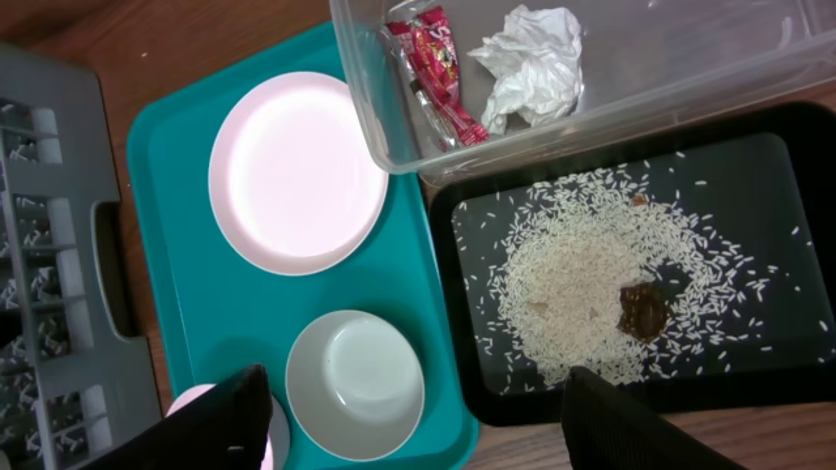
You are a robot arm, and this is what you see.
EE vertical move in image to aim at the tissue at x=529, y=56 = up
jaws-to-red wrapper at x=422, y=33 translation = right 0.5 centimeters, up 7.7 centimeters and forward 31.9 centimeters
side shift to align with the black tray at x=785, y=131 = right 25.6 centimeters
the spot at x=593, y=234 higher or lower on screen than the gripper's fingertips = higher
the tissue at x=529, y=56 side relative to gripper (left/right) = right
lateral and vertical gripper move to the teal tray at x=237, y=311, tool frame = left 18.0 centimeters and down 17.7 centimeters
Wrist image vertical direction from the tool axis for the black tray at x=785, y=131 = up
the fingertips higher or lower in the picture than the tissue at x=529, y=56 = lower
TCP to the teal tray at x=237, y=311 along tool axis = 28.2 centimeters
